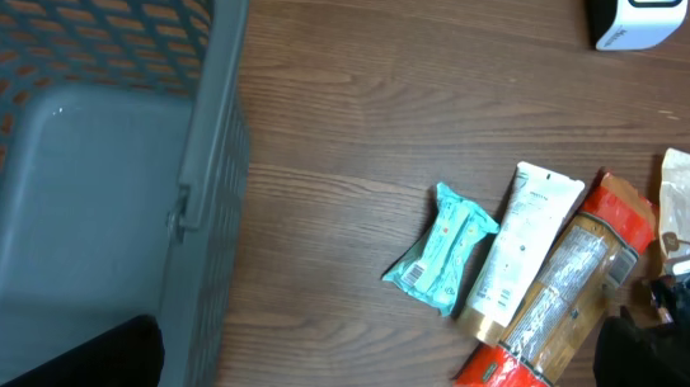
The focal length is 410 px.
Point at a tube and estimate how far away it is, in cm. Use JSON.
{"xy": [544, 193], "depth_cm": 46.5}
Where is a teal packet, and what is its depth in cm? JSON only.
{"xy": [426, 273], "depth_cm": 43.9}
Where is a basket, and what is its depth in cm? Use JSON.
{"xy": [107, 141], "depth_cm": 43.9}
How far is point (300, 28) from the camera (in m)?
0.493
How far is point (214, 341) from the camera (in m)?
0.380
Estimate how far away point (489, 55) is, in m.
0.513
